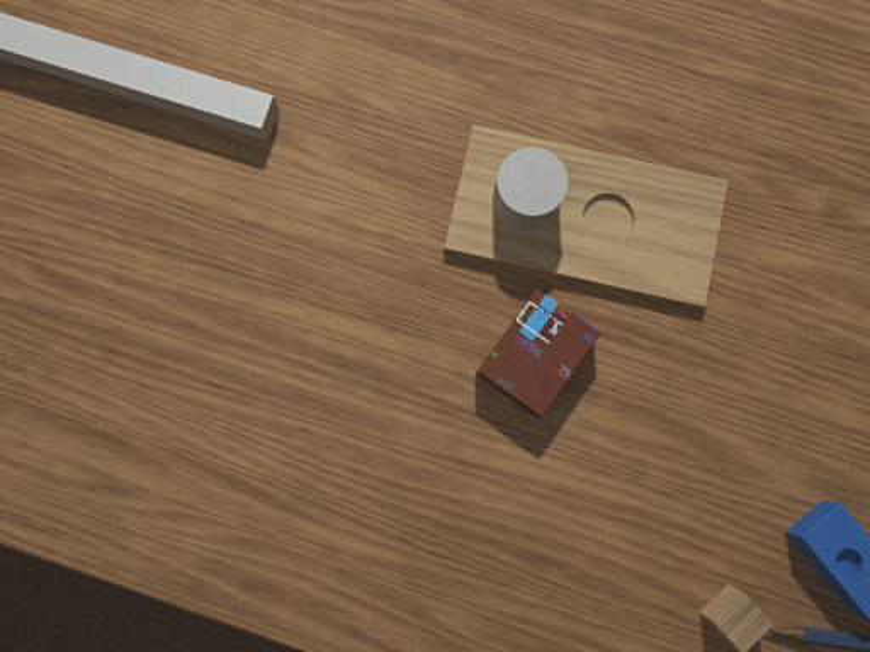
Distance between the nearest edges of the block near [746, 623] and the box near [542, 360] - 16.7 centimetres
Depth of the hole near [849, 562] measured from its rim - 0.8 centimetres
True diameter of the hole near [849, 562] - 1.7 centimetres
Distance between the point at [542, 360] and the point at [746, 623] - 21.0 centimetres
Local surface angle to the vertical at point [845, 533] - 90 deg
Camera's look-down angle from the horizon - 82 deg
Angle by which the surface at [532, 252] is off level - 0 deg
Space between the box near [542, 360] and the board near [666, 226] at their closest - 1.7 centimetres
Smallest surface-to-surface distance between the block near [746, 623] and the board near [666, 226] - 18.8 centimetres
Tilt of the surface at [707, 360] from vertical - 90 deg
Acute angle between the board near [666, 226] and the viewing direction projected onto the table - 77 deg
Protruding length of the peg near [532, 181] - 3.8 centimetres
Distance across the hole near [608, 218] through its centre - 3.7 centimetres
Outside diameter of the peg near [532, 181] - 4.7 centimetres
